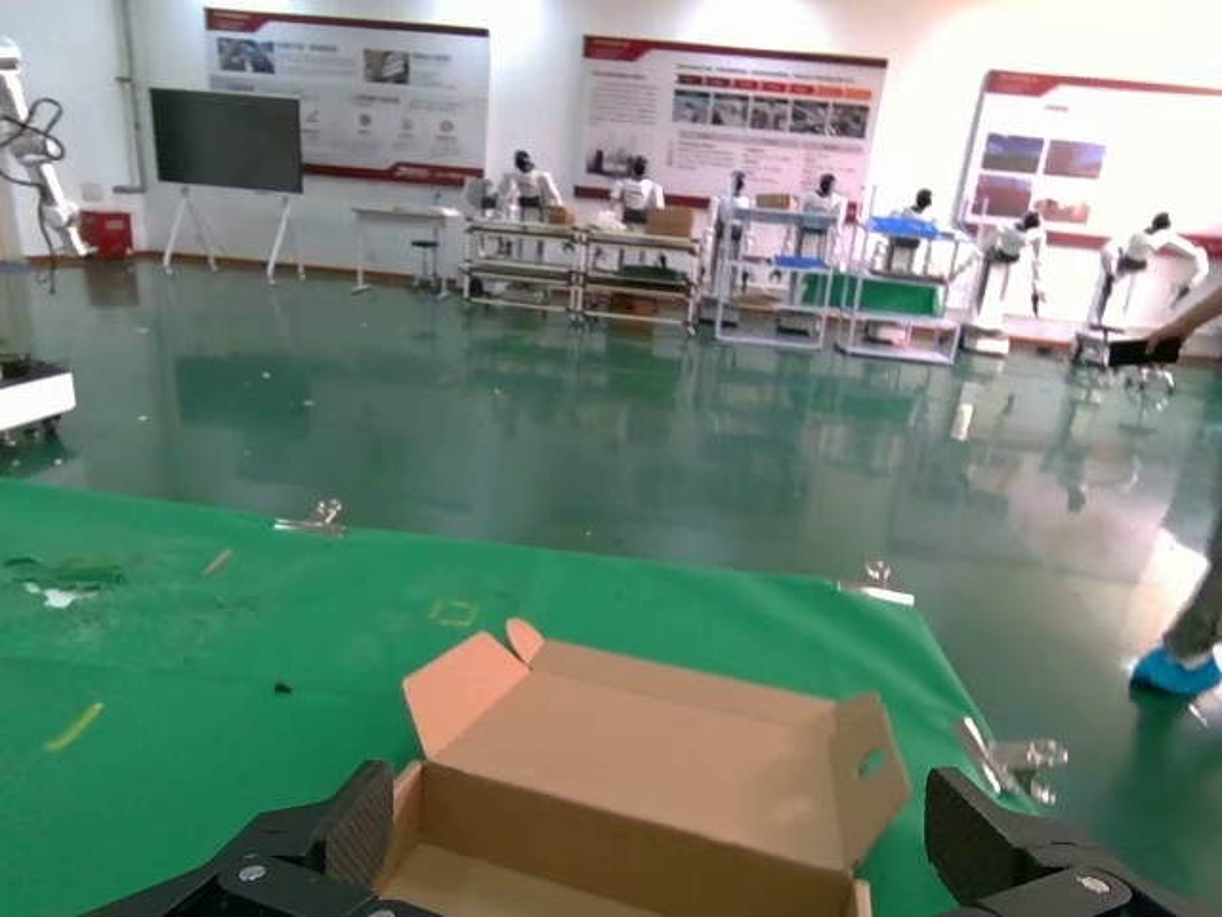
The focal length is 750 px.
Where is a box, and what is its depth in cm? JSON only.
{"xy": [650, 767], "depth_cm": 47.2}
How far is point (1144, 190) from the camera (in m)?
5.07
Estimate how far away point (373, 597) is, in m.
0.68
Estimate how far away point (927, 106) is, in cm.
521.9
